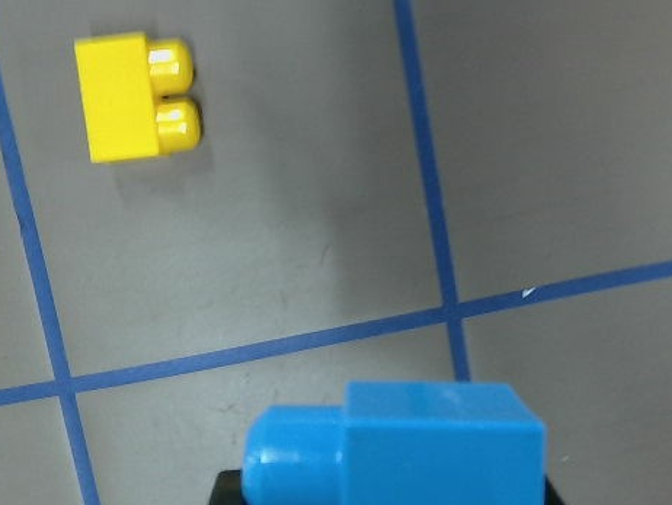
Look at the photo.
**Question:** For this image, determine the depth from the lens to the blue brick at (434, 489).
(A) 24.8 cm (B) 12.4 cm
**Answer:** B

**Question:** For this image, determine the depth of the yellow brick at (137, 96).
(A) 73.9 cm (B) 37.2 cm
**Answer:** B

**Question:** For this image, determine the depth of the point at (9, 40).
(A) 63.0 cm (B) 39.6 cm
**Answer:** B

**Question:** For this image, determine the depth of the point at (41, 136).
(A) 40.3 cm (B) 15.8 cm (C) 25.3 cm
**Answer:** A

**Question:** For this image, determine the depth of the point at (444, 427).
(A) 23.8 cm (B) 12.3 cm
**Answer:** B

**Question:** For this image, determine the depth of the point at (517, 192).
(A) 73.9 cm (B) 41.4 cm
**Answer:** B

